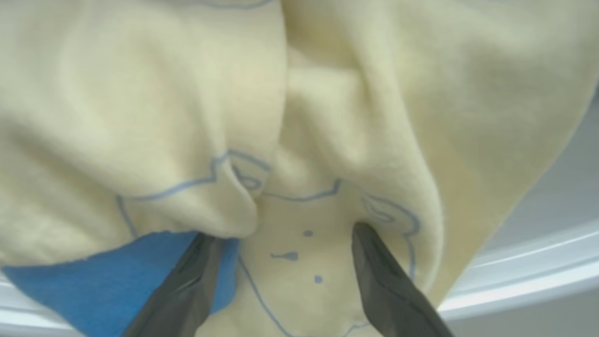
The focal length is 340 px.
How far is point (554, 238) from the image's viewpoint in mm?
128

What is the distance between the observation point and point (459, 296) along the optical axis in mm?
142

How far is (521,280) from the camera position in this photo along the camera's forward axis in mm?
135

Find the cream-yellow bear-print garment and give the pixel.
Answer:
(123, 83)

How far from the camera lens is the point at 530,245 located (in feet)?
0.43

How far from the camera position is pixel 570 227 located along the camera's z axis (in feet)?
0.41

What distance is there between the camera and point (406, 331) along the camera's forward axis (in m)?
0.07
